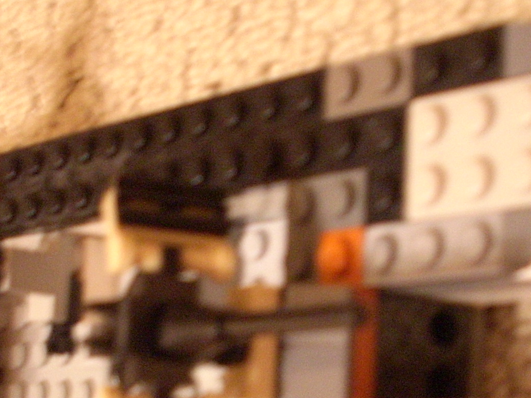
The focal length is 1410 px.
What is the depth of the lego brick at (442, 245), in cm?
18.4
